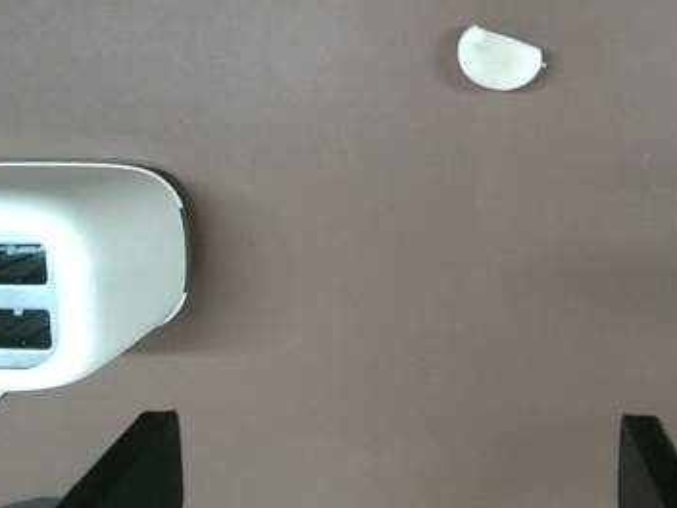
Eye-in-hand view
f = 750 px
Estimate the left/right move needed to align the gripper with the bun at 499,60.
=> Right: 1.9 in.
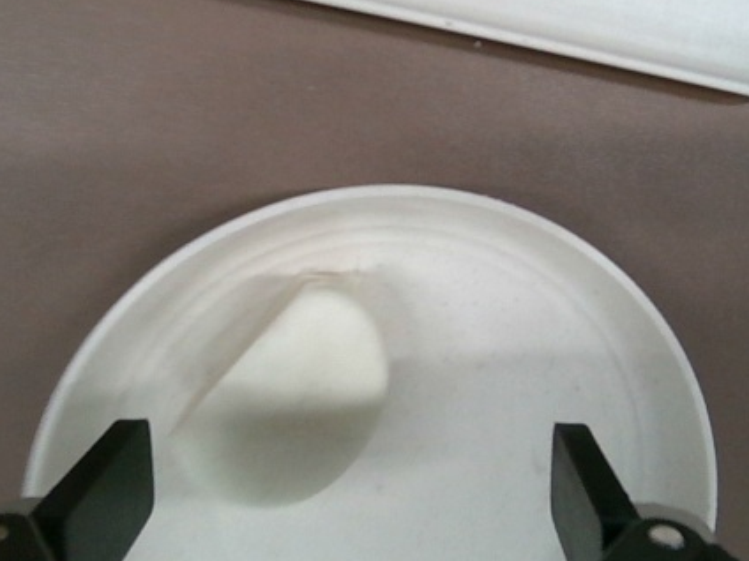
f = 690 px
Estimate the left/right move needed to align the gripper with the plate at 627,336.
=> Right: 3.1 in.
